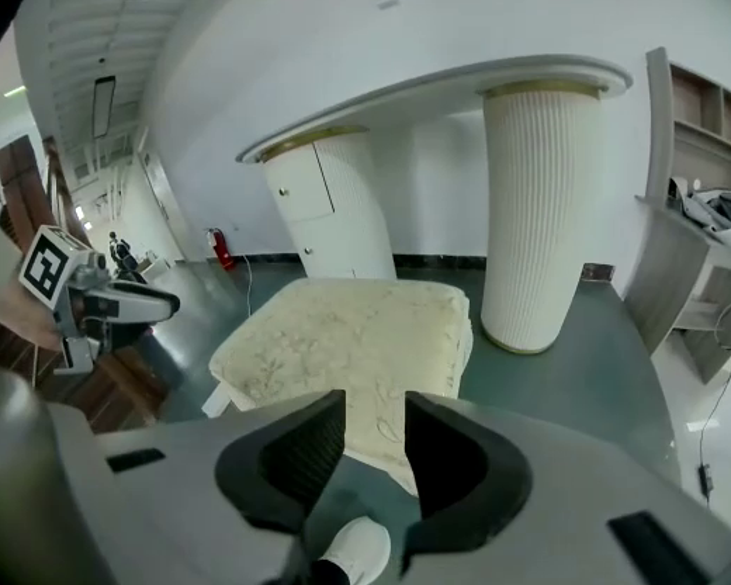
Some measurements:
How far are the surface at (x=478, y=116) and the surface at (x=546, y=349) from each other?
0.788m
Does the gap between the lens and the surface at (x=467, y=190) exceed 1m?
No
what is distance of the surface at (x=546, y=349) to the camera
0.470m
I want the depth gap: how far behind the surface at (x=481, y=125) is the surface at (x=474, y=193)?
0.159m
